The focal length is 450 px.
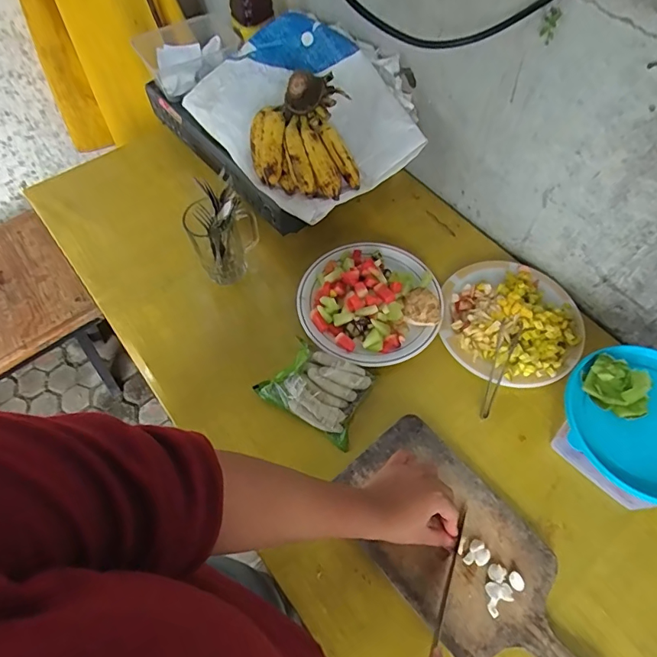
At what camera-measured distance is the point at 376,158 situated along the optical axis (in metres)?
0.726

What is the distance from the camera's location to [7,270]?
1081mm

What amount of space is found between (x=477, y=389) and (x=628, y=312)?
0.841ft

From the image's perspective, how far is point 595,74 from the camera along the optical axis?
20.26 inches

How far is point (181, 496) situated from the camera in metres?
0.307

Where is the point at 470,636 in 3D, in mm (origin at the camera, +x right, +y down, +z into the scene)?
(157, 342, 504)

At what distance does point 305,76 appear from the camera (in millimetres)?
677

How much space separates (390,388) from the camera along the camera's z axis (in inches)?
25.92

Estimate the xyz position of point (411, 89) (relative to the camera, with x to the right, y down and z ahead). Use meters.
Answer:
(0.137, -0.396, 0.750)

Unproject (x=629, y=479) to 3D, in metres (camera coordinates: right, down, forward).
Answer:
(0.341, 0.171, 0.514)

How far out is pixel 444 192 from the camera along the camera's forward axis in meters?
0.842

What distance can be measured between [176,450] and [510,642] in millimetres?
441

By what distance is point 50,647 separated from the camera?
6.12 inches

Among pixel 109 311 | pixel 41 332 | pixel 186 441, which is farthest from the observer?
pixel 41 332

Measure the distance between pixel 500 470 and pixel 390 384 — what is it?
186 mm

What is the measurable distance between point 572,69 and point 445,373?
0.408 meters

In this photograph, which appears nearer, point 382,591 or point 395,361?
point 382,591

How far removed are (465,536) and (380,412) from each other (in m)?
0.189

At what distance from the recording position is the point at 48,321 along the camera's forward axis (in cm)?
101.7

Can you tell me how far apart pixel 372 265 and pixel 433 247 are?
164 mm

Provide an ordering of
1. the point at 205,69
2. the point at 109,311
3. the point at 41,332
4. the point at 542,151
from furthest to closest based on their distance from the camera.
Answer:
the point at 41,332 > the point at 205,69 > the point at 109,311 > the point at 542,151

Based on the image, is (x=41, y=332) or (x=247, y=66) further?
(x=41, y=332)

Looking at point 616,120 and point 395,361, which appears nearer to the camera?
point 616,120
